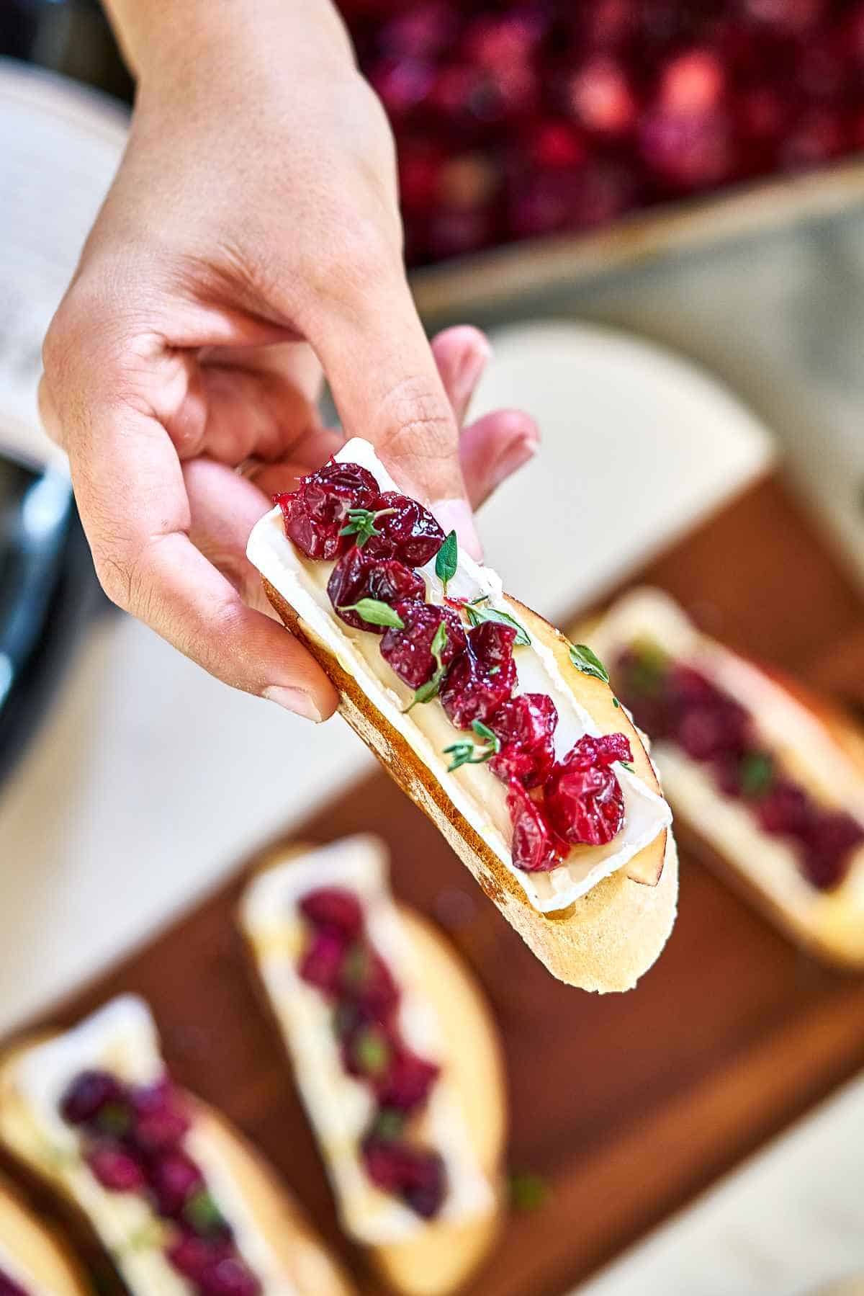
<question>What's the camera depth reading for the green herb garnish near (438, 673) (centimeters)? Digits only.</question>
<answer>33.6</answer>
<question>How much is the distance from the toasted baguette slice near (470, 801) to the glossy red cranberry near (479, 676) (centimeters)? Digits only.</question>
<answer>2.5</answer>
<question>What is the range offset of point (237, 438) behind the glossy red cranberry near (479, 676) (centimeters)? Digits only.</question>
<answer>5.7</answer>
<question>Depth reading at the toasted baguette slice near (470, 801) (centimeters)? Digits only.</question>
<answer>34.3</answer>
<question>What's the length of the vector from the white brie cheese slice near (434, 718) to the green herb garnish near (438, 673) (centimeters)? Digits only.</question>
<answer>1.2</answer>
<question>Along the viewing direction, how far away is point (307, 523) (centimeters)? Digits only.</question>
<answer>33.8</answer>
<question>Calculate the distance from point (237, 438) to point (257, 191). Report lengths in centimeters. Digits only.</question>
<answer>5.5</answer>
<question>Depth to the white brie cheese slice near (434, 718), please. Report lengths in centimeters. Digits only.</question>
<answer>34.3</answer>
